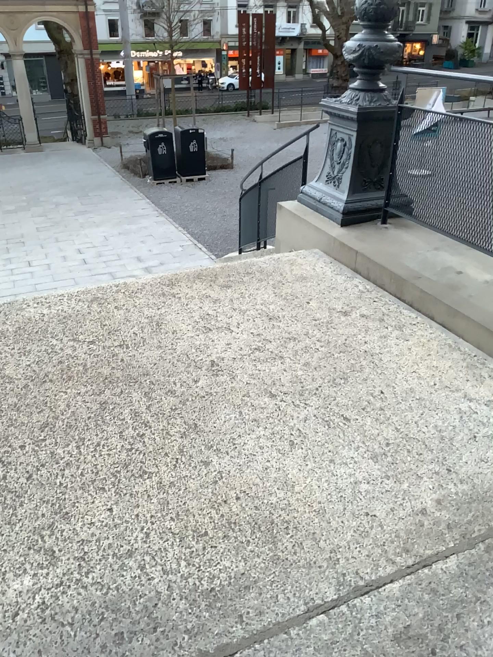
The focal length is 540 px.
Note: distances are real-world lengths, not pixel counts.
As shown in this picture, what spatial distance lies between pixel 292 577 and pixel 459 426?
98cm

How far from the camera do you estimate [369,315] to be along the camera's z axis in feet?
9.93

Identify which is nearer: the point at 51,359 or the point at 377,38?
the point at 51,359

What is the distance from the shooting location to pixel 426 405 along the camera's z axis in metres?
2.29

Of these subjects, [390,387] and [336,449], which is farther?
[390,387]

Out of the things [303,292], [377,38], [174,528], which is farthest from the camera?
[377,38]

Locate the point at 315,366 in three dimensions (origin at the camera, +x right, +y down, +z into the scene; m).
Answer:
(0.33, 0.22, 2.57)

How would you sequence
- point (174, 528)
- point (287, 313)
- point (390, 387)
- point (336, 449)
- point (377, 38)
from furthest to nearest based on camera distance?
point (377, 38) > point (287, 313) > point (390, 387) > point (336, 449) > point (174, 528)

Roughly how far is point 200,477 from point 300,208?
2.73 meters

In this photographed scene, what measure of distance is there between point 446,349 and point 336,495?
3.81 ft

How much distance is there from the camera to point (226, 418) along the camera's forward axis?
7.32 feet

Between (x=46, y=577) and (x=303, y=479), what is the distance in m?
0.87

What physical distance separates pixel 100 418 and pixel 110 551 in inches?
26.6

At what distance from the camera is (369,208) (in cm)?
395

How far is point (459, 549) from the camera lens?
1654mm

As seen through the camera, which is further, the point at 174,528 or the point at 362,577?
the point at 174,528

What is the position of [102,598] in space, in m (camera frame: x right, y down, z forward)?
(-0.40, 0.77, 1.52)

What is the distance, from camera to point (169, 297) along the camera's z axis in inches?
128

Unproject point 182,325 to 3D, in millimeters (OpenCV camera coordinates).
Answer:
(-340, 25, 2934)

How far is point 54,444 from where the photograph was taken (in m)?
2.09

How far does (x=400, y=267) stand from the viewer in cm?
323

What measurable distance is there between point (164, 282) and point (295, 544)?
82.7 inches

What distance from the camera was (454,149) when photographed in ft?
10.3
